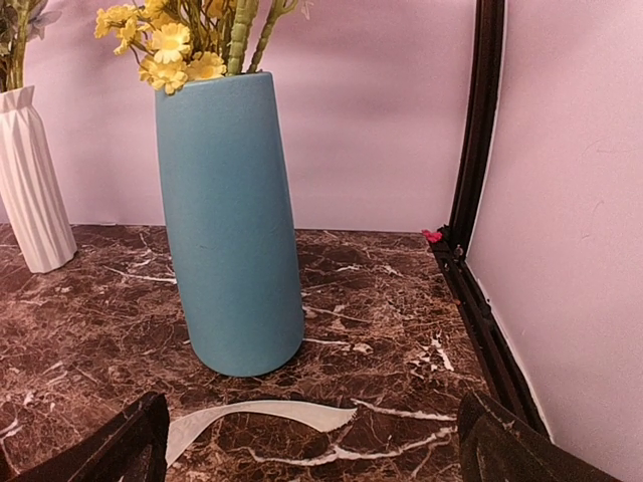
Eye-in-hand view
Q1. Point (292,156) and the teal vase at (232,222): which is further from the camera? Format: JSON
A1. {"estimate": "point (292,156)"}

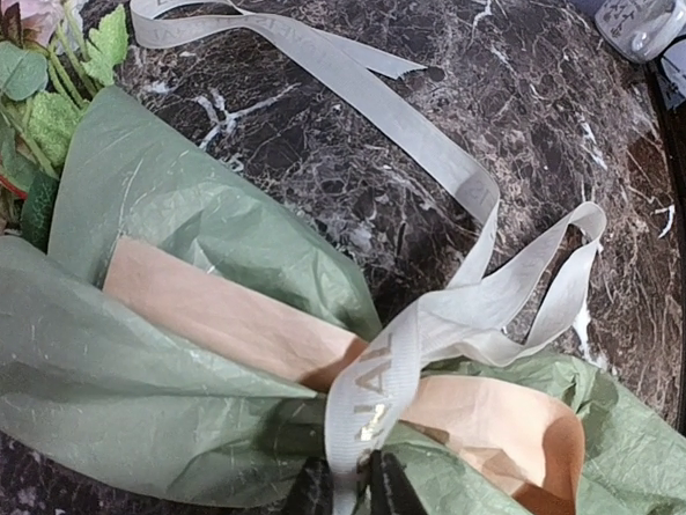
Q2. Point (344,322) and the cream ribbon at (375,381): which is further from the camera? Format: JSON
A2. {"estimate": "point (344,322)"}

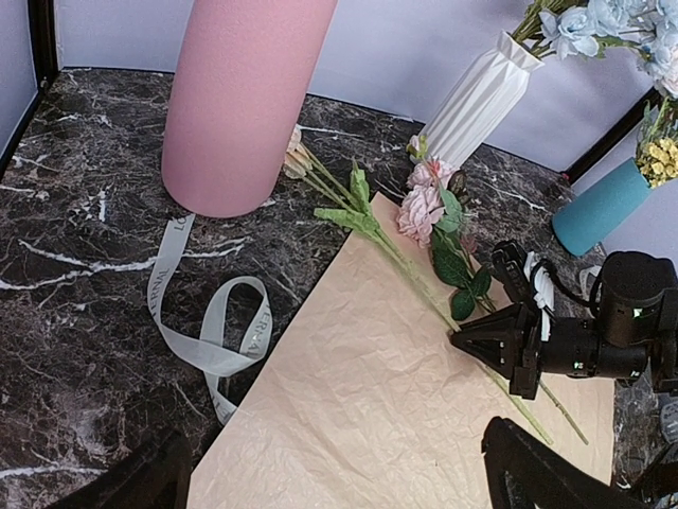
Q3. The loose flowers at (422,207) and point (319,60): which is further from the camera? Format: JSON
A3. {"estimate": "point (319,60)"}

